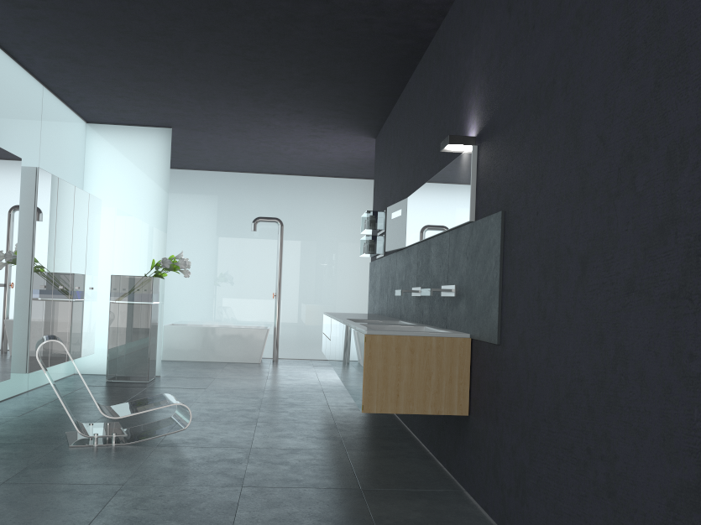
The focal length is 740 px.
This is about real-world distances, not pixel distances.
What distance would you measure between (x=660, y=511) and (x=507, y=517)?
1.76m

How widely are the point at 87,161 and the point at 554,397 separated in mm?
9404

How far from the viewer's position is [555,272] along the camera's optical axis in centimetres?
358

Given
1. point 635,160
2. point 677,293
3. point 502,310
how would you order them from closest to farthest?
point 677,293, point 635,160, point 502,310

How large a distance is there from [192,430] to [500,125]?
4123mm

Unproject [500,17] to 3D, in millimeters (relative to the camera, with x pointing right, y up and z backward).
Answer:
(955, 1560, -4759)

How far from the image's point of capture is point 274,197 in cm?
1528

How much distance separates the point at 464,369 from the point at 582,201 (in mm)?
2056

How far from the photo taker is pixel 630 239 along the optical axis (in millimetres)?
2809

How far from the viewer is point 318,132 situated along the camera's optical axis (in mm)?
11296

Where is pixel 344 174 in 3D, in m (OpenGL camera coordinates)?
(-0.12, 1.78, -15.01)

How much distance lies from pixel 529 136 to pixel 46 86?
728 centimetres

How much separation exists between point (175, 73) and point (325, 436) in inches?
177

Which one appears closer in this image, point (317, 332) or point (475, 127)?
point (475, 127)

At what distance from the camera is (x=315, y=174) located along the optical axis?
15158 millimetres

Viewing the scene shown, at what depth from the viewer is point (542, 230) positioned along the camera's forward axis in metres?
3.78

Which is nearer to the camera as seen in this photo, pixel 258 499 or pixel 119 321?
pixel 258 499

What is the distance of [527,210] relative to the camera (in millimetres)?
4038

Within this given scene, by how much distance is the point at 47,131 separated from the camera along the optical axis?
9.49 metres

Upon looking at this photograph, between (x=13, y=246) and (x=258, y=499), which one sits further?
(x=13, y=246)

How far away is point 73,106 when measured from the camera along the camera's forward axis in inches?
407

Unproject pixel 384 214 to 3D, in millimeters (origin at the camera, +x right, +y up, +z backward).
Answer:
(460, 644, -9961)

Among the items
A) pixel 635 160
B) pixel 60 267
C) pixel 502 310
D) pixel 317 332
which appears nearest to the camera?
pixel 635 160
